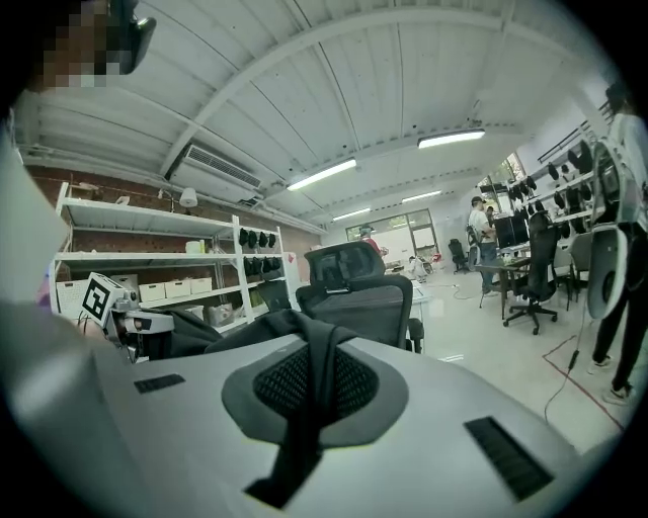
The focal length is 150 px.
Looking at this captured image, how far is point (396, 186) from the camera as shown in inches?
155.00

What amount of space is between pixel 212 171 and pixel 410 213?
5.745m

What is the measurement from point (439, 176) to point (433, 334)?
415.6cm

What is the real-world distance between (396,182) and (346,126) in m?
2.560

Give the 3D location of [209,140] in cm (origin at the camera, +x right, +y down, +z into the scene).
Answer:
(-151.3, -155.0, 144.0)

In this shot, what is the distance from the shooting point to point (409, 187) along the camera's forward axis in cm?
380.2

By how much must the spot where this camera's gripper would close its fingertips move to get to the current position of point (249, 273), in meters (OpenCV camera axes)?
(-1.047, 0.184, 1.942)

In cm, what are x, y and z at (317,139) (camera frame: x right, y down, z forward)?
(-9.1, -176.4, 195.3)

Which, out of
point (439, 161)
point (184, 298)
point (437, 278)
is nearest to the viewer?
point (184, 298)

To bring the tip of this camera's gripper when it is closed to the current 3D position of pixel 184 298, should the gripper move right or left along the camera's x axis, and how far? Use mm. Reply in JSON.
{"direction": "left", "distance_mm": 1354}

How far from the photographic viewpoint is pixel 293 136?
5.907ft

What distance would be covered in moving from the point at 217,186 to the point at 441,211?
654.1 centimetres

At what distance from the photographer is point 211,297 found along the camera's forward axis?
2.013 metres

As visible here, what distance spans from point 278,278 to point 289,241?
6.972 feet

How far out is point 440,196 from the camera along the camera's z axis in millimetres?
4576

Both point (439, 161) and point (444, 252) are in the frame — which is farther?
point (444, 252)

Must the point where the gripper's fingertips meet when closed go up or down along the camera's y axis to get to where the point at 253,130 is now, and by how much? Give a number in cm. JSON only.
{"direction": "up", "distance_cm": 168.4}

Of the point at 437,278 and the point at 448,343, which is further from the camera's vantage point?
the point at 437,278

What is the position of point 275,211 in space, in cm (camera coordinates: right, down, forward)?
(-111.1, -105.4, 340.3)

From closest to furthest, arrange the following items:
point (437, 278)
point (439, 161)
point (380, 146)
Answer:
point (380, 146) < point (439, 161) < point (437, 278)

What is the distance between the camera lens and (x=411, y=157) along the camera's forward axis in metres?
2.606

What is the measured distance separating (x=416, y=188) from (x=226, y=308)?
5.057 m

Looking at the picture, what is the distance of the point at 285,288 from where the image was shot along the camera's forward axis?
2556 millimetres

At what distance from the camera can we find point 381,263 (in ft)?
1.709

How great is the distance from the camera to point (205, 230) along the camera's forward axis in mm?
1836

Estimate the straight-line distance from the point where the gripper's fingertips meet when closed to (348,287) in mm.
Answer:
414
